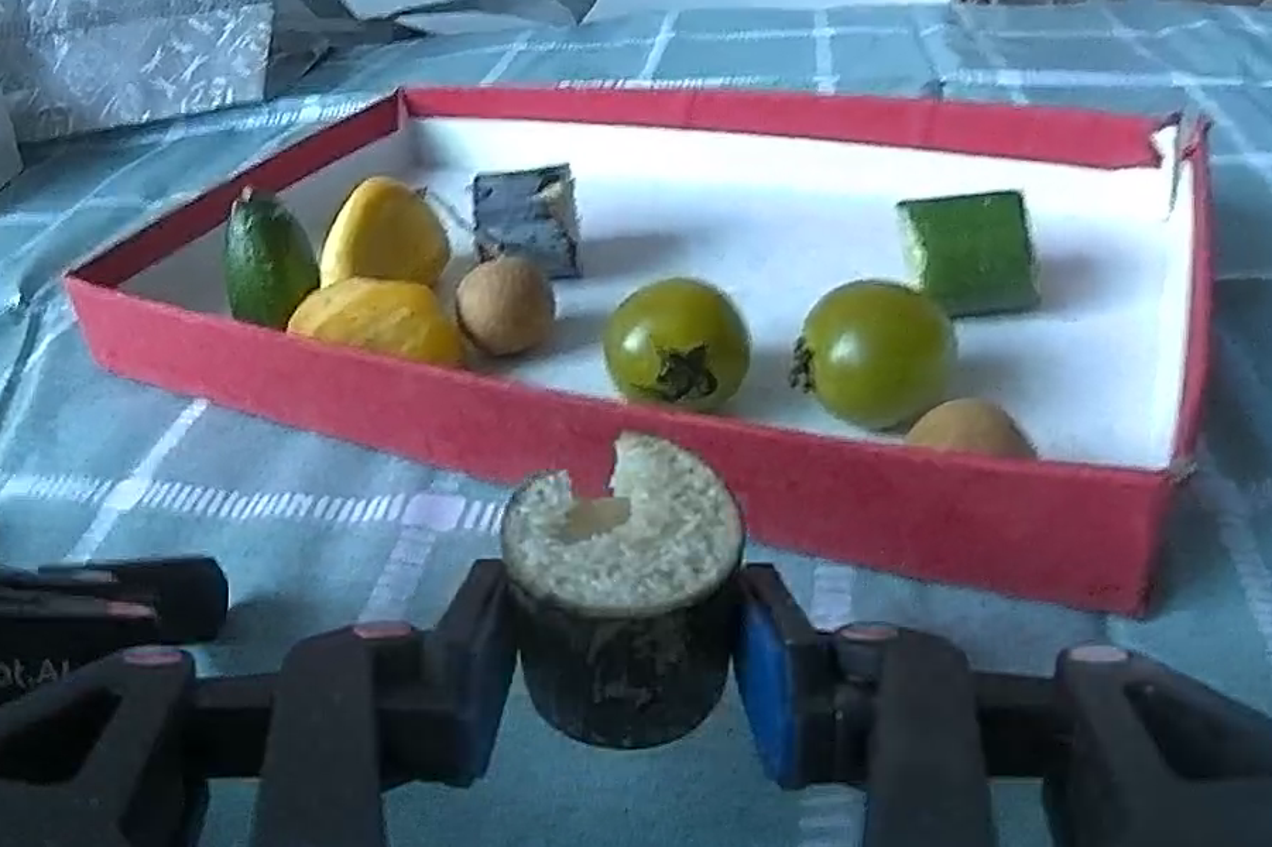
Q: In a selfie-style mirrored version of this photo, is the grey gift bag at pixel column 106, row 26 on the left side?
A: no
Q: Suppose the grey gift bag at pixel column 106, row 26 gets flicked horizontally so it crosses the whole picture before leaving. Does it go right or left?
A: right
